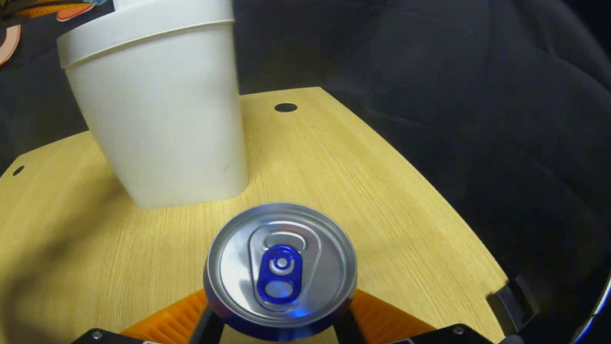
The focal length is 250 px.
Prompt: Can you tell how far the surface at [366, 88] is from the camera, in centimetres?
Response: 59.2cm

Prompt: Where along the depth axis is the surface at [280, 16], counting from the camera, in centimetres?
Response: 43.3cm

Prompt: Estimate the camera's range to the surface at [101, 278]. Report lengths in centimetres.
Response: 17.8cm

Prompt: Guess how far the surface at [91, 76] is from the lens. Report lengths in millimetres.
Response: 143mm

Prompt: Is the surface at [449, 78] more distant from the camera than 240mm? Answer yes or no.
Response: yes

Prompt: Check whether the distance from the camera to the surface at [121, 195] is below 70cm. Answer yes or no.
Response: yes

